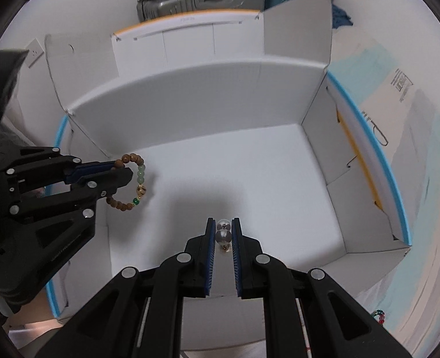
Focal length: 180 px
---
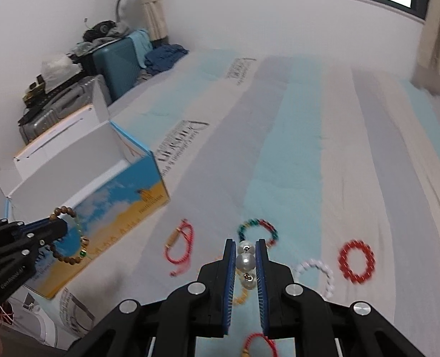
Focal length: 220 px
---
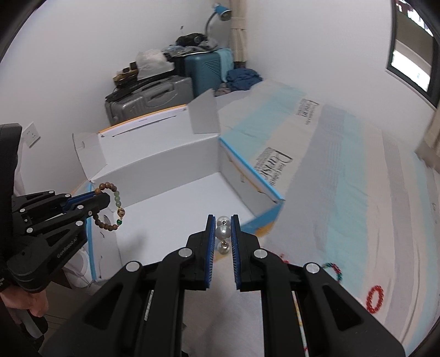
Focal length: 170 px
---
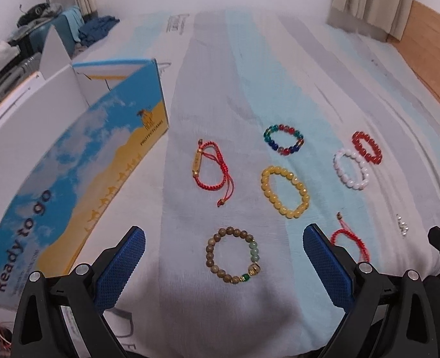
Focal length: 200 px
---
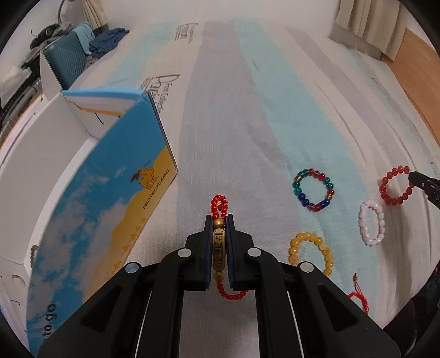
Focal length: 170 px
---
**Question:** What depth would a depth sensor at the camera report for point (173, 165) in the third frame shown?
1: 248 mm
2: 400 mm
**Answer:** 2: 400 mm

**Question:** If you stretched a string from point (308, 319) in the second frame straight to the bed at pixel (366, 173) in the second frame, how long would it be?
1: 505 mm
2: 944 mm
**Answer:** 1: 505 mm

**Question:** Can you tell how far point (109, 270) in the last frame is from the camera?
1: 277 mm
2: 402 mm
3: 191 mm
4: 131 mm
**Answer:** 4: 131 mm

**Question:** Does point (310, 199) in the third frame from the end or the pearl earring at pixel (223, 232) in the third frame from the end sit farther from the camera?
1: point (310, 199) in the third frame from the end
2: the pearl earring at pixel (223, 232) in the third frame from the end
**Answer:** 1: point (310, 199) in the third frame from the end

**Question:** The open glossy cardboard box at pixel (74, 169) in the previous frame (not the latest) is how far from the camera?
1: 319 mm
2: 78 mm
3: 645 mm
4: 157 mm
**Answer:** 4: 157 mm

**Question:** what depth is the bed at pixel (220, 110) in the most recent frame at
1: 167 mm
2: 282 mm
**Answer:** 2: 282 mm

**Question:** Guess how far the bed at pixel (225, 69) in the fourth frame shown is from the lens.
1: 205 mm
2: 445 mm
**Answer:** 2: 445 mm

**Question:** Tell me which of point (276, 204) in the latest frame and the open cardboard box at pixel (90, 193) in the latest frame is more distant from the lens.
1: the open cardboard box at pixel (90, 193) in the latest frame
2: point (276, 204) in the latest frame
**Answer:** 2: point (276, 204) in the latest frame

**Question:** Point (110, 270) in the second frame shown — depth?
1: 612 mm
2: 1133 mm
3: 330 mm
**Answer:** 3: 330 mm

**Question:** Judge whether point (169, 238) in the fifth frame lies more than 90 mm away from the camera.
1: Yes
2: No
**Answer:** 1: Yes

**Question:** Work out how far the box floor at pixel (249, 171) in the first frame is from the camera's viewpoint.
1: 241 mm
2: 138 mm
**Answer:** 1: 241 mm

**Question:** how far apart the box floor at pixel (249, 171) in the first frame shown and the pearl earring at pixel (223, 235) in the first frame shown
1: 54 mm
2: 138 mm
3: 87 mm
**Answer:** 2: 138 mm

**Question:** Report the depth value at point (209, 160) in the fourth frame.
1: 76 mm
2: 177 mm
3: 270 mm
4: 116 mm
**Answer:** 3: 270 mm

